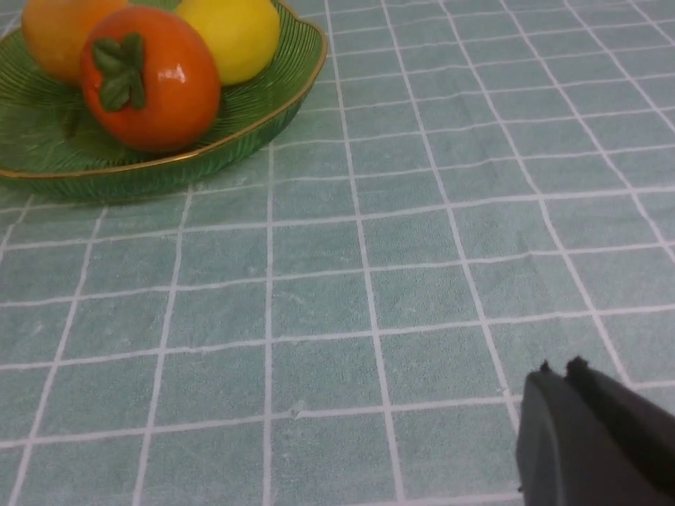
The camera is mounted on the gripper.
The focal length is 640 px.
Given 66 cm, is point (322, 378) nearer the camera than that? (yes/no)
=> Yes.
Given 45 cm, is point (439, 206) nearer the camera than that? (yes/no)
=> Yes.
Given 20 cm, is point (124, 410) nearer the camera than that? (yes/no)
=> No.
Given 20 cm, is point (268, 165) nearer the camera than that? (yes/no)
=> No.
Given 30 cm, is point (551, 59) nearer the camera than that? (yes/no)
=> No.
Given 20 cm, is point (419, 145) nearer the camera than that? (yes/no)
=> No.
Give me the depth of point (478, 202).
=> I'd say 35.1 cm.
